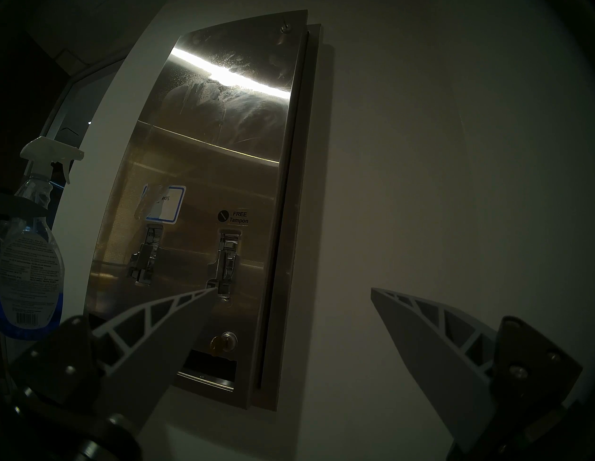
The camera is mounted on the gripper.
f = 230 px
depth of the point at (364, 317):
28 cm
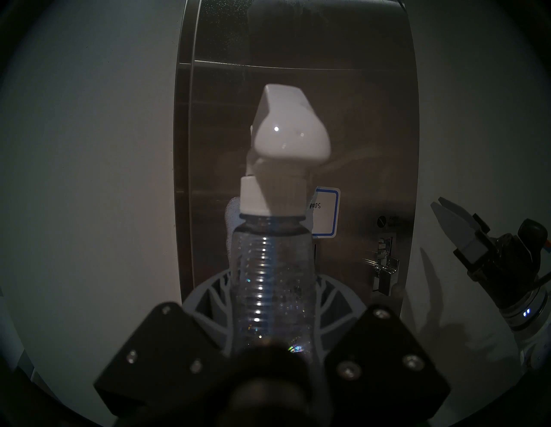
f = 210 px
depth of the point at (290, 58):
20 cm
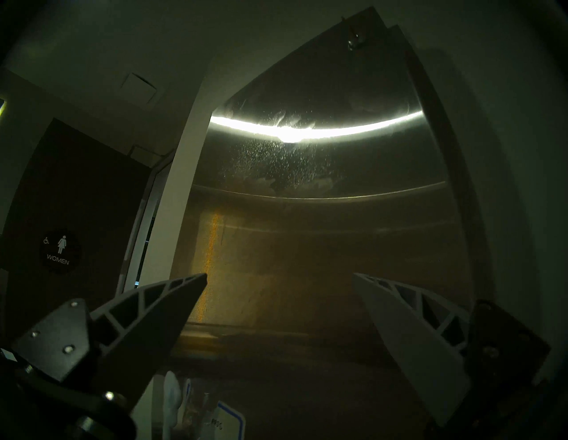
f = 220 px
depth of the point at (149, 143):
167 cm
